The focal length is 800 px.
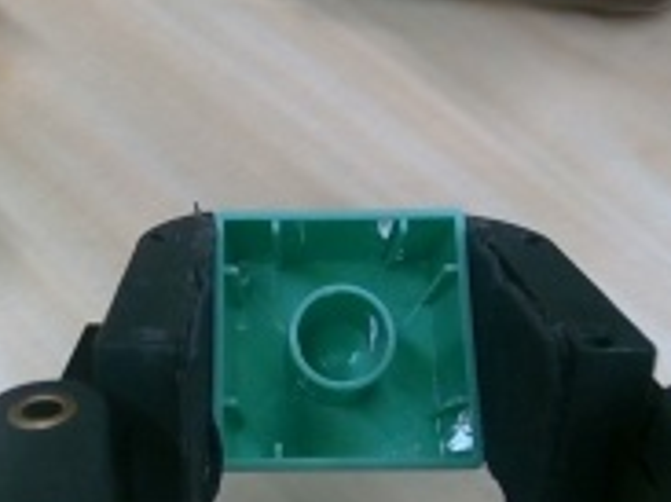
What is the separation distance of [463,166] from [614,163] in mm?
33

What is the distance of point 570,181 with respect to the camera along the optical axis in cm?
17.5

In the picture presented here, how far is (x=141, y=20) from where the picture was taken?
0.601 ft

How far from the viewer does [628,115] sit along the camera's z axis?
0.600 feet

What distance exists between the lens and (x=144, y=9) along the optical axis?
18.5 cm

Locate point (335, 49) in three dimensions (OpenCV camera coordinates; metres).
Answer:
(0.000, -0.047, 0.184)

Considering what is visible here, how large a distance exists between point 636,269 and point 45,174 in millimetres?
124

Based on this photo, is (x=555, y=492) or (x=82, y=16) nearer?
(x=555, y=492)

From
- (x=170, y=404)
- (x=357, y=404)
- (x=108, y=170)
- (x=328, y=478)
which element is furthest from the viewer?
(x=108, y=170)

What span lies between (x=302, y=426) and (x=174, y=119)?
0.320 ft

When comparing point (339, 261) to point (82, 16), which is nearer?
point (339, 261)

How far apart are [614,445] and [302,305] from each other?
3.6 centimetres

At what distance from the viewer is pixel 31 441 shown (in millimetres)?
64

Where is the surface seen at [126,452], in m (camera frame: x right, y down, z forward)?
(-0.020, 0.019, 0.074)

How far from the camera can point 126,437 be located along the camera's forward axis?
0.240 ft

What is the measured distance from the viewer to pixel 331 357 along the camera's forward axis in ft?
0.329

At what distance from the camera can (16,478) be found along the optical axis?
0.060 metres

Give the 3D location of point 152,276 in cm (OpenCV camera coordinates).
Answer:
(-2.0, 0.3, 8.5)

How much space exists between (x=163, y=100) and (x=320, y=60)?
1.47 inches

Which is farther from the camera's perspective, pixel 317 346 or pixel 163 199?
pixel 163 199

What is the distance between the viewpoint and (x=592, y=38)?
0.625ft

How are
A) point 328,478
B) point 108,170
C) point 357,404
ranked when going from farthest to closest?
point 108,170 → point 328,478 → point 357,404
